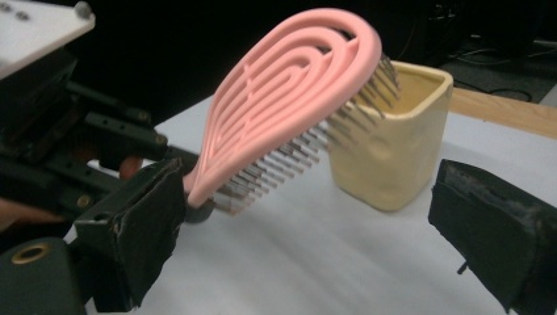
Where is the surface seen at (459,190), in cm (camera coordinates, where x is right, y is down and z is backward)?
(5.0, 0.9, -7.9)

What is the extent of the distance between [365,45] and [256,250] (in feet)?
0.72

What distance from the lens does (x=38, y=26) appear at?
0.439 feet

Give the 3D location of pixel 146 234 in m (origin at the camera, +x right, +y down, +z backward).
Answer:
(-0.032, 0.019, -0.069)

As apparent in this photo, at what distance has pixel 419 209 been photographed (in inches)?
10.46

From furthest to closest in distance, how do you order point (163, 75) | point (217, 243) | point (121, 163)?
1. point (163, 75)
2. point (217, 243)
3. point (121, 163)

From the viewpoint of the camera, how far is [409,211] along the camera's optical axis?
26.5 cm

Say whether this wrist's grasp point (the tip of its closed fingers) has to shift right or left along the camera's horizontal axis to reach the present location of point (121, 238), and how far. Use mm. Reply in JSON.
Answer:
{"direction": "left", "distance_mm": 42}

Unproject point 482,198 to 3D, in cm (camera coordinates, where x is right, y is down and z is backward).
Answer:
(5.1, 1.1, -7.1)

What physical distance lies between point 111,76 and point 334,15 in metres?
1.11

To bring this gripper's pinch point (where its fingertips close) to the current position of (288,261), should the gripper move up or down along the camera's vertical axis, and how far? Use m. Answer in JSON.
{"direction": "down", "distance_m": 0.086}

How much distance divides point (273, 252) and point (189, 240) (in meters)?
0.09

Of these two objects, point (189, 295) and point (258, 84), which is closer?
point (258, 84)

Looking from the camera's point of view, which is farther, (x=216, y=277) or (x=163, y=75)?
(x=163, y=75)

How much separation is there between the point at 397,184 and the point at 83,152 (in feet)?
0.77

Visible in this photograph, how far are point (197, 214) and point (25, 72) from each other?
111 millimetres

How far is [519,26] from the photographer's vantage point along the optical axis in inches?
53.34

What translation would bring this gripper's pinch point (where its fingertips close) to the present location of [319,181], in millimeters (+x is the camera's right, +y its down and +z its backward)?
(37, 21, -204)

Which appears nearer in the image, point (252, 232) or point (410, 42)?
point (252, 232)

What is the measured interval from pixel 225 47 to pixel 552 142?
111.1 cm

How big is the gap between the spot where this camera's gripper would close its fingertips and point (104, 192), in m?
0.11

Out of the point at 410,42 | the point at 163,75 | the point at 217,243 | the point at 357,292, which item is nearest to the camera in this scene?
the point at 357,292

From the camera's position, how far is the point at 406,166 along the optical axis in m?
0.23

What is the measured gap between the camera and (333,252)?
24.9 centimetres

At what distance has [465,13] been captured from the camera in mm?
1574

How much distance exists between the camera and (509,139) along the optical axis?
0.31 m

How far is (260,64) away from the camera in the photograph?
12.3 centimetres
